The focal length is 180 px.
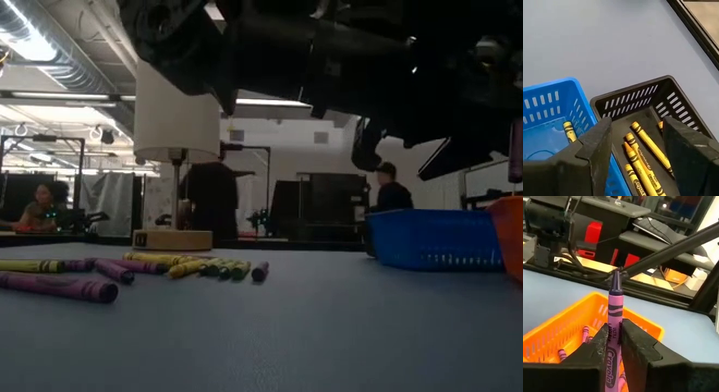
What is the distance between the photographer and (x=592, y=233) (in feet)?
7.763

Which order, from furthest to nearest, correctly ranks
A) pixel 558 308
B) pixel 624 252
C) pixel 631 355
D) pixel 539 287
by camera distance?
pixel 624 252, pixel 539 287, pixel 558 308, pixel 631 355

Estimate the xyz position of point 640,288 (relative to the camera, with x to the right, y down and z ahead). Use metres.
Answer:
(0.044, -0.012, 0.436)

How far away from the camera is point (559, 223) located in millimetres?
298

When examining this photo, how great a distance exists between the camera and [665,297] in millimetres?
438

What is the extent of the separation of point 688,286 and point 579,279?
8.358 ft

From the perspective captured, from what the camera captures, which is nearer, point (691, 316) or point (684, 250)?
point (684, 250)

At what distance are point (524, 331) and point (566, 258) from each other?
0.678ft

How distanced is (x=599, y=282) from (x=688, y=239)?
0.184m

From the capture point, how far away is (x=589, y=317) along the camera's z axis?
267mm

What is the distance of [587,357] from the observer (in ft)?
0.193

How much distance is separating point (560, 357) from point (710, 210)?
3.404 metres

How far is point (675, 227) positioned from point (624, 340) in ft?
11.620

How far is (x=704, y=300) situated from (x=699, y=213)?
320.1cm

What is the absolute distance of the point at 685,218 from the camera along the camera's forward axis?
128.17 inches

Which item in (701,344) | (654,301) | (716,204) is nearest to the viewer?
(701,344)

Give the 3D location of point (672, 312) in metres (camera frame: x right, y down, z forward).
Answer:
(0.107, 0.040, 0.393)

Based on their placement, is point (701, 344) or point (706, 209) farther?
point (706, 209)

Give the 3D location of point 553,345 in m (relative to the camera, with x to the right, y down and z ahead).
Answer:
(-0.080, 0.061, 0.197)

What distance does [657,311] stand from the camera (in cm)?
37.6

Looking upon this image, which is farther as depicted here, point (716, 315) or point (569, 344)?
point (716, 315)

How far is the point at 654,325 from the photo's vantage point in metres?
0.244

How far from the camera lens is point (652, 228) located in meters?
0.756
